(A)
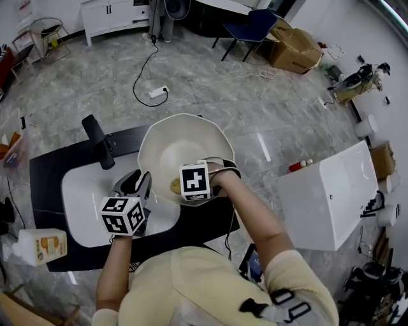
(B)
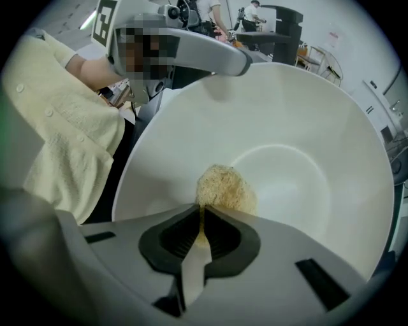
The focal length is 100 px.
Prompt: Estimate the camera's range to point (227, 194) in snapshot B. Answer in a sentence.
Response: Its depth is about 11.1 centimetres.

